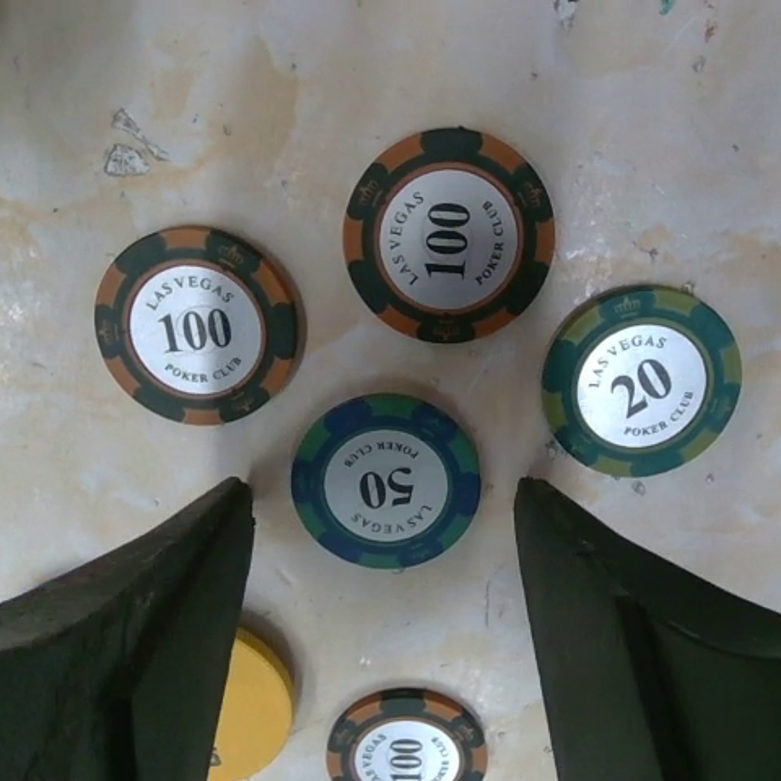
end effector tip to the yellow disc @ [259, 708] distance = 2.4 inches
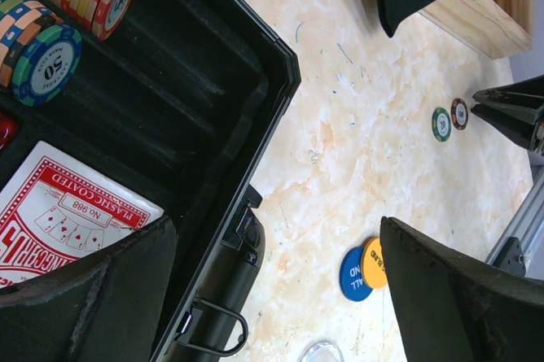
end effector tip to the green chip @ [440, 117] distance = 13.3 inches
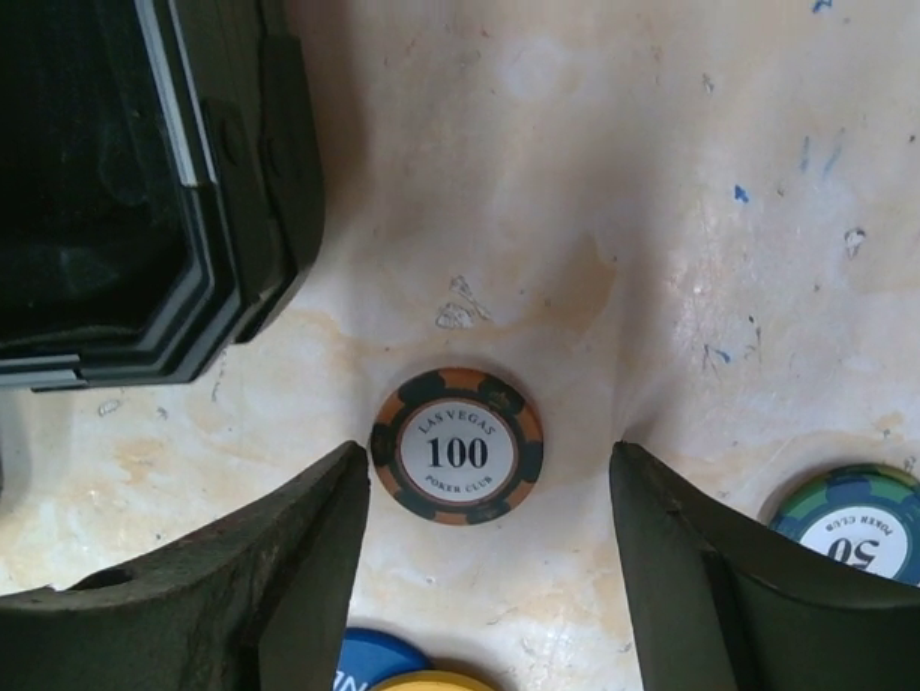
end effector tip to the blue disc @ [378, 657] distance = 2.7 inches
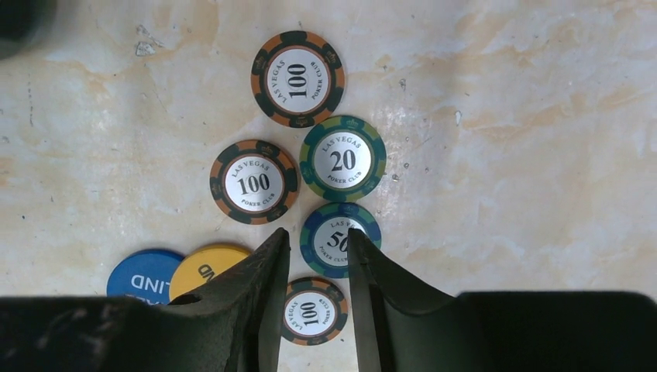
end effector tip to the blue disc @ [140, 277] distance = 3.6 inches
